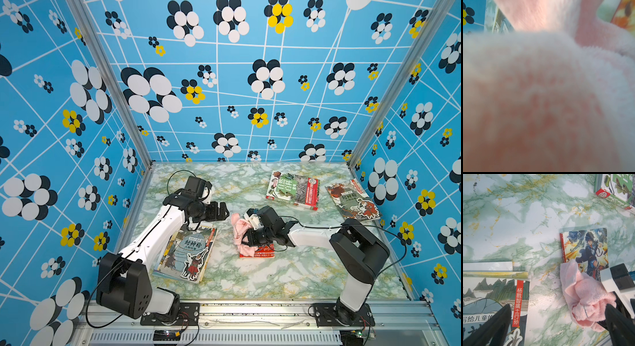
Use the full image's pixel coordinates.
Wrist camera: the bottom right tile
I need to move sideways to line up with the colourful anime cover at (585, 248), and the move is 3.2 inches to the right.
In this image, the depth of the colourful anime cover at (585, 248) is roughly 10.8 inches.
